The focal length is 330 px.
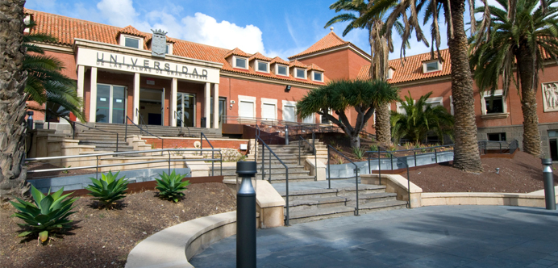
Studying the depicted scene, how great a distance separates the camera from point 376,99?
15219mm

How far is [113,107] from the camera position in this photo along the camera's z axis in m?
19.7

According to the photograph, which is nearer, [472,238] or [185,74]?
[472,238]

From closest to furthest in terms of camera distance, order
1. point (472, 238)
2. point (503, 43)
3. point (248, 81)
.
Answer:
point (472, 238)
point (503, 43)
point (248, 81)

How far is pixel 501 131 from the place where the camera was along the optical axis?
80.1 ft

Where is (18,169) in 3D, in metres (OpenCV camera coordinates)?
(-3.84, 0.53, 4.88)

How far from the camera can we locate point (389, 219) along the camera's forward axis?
686 cm

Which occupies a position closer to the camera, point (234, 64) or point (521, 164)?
point (521, 164)

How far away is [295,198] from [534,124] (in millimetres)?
16408

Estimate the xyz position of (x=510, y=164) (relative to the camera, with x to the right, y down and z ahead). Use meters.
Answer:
(9.86, 1.29, 14.13)

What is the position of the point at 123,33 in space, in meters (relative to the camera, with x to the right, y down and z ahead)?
(-9.50, -6.14, 20.27)

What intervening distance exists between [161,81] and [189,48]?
4.95 m

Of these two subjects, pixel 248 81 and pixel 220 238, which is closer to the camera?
pixel 220 238

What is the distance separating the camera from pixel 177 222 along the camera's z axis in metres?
5.50

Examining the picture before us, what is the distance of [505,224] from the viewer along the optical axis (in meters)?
6.34

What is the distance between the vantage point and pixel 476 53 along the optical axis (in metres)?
18.6

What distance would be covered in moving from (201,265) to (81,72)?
16.8 metres

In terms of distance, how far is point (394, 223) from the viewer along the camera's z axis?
6.51 metres

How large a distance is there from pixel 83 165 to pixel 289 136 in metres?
10.7

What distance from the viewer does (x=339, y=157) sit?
14.0 m

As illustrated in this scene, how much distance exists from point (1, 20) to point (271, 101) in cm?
2143

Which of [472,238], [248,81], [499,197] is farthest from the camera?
[248,81]

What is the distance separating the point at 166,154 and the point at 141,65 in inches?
336
